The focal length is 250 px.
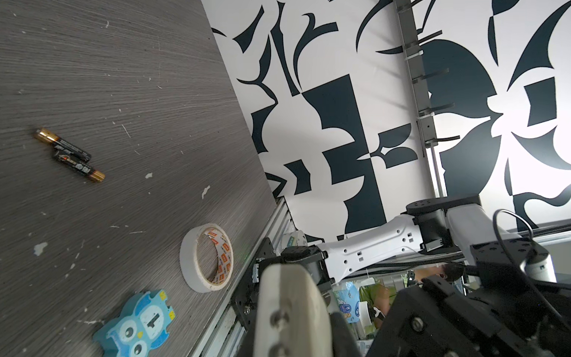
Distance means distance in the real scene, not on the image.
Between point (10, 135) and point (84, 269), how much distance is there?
0.392 feet

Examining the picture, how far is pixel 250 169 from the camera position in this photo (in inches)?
24.59

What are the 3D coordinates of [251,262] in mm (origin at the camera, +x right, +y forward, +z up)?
(-66, 496, -157)

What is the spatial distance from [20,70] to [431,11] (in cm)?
71.7

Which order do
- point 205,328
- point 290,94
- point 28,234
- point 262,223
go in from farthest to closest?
1. point 290,94
2. point 262,223
3. point 205,328
4. point 28,234

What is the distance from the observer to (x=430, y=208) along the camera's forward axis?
1.472 feet

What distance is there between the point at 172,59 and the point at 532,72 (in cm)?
77.8

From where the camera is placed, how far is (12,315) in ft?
0.61

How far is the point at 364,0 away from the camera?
0.60m

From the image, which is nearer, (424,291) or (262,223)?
(424,291)

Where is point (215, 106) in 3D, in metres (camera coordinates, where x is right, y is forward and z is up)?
(-0.148, 0.546, 0.143)

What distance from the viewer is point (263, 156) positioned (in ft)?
2.50

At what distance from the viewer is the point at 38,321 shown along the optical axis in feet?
0.65

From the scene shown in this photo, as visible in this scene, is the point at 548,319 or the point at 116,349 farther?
the point at 116,349

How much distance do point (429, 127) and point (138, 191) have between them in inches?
24.98

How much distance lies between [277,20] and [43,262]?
0.65 metres

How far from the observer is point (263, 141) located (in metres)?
0.75

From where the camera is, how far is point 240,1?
2.148 feet

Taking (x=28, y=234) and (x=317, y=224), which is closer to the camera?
(x=28, y=234)

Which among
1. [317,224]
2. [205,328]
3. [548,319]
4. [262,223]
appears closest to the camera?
[548,319]

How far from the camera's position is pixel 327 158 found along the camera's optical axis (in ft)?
2.36

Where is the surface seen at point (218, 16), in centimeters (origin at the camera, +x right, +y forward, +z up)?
(-17.6, 67.7, 39.7)

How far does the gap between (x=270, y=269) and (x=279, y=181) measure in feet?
2.29
